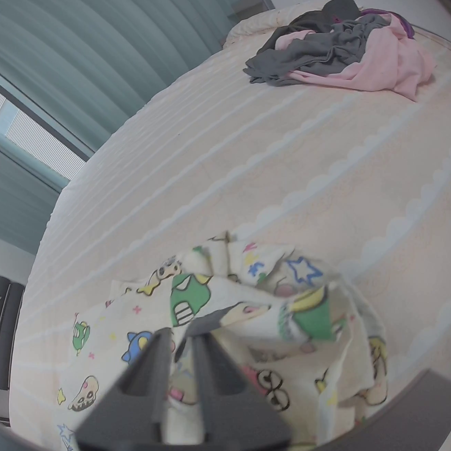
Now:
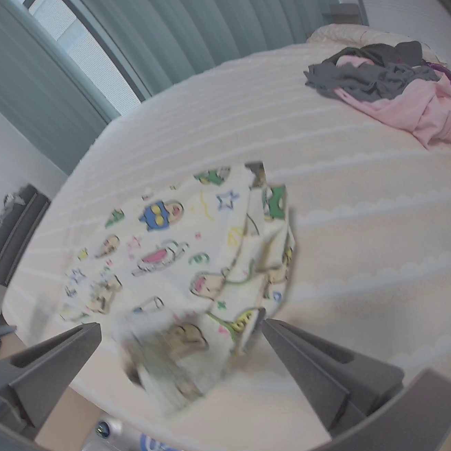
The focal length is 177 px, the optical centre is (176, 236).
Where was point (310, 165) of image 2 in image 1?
[324, 175]
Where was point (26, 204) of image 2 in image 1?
[2, 297]
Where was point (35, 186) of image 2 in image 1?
[6, 277]
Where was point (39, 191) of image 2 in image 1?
[12, 280]
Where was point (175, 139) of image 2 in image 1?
[129, 195]
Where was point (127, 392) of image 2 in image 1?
out of view
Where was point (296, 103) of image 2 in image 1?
[253, 104]
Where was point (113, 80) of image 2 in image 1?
[53, 148]
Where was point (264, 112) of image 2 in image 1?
[223, 127]
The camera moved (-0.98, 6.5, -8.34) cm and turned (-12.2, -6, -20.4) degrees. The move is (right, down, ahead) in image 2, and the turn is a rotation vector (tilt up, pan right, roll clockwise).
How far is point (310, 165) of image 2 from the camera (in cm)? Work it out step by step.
Match in image 1: (324, 175)
Lens distortion: too large to triangulate
Depth ≈ 18.8 cm
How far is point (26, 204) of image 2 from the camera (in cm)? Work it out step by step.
Match in image 1: (2, 297)
Lens distortion: too large to triangulate
Depth ≈ 169.8 cm
